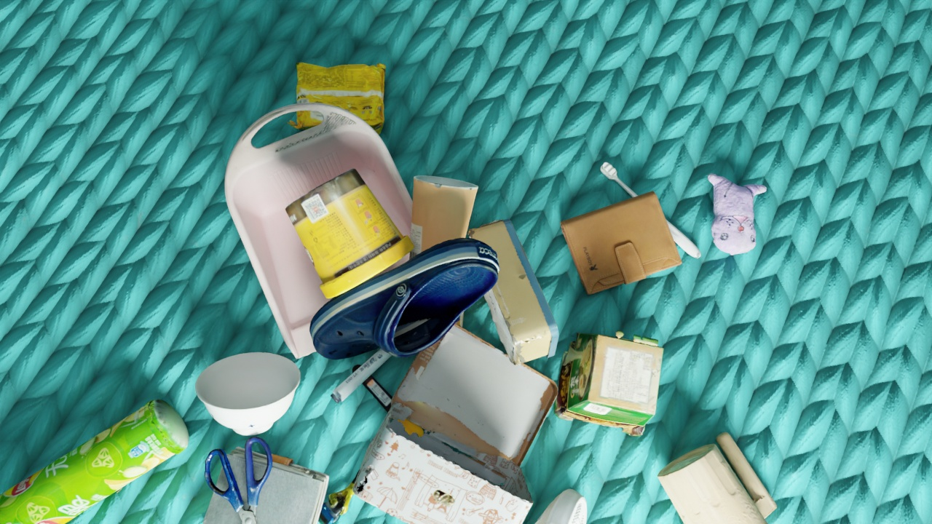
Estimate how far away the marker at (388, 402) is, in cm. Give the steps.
Edges: (353, 366), (420, 436)
Actual size across the view ~ 12.1 cm
Apparent size = sqrt((420 - 353)**2 + (436 - 366)**2) = 97 px
Focal length ~ 670 px
Distance from the camera = focal length * actual size / apparent size = 670 * 12.1 / 97 = 83.6 cm
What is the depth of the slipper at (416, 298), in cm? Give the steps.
Edges: (318, 353), (497, 258)
Actual size across the view ~ 23.3 cm
Apparent size = sqrt((497 - 318)**2 + (353 - 258)**2) = 203 px
Distance from the camera = focal length * actual size / apparent size = 670 * 23.3 / 203 = 76.9 cm
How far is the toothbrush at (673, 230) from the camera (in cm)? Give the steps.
Edges: (601, 164), (699, 257)
Actual size across the view ~ 18.2 cm
Apparent size = sqrt((699 - 601)**2 + (257 - 164)**2) = 135 px
Distance from the camera = focal length * actual size / apparent size = 670 * 18.2 / 135 = 90.3 cm
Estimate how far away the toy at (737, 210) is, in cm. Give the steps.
Edges: (730, 180), (730, 255)
Actual size across the view ~ 9.9 cm
Apparent size = 255 - 180 = 75 px
Distance from the camera = focal length * actual size / apparent size = 670 * 9.9 / 75 = 88.4 cm
